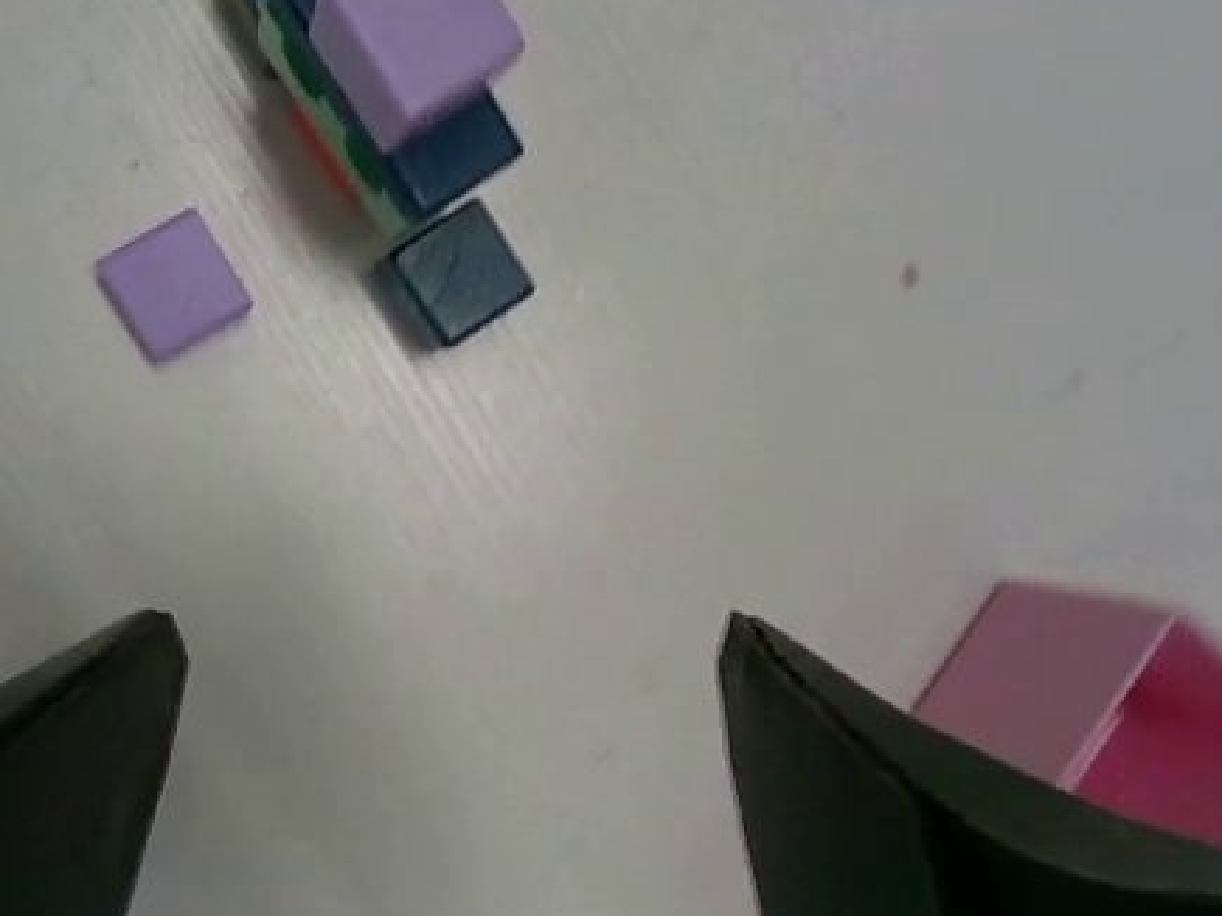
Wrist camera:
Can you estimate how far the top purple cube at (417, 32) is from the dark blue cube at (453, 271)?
0.086 m

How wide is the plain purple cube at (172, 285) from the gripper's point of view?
0.031 m

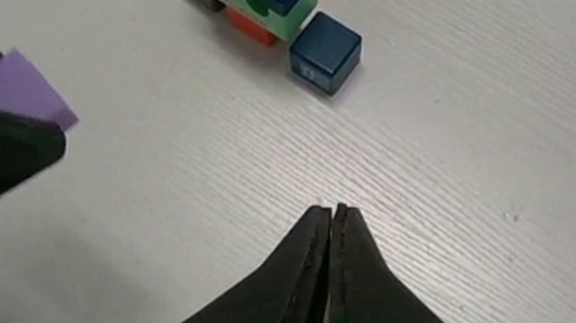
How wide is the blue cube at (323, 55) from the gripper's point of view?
0.034 m

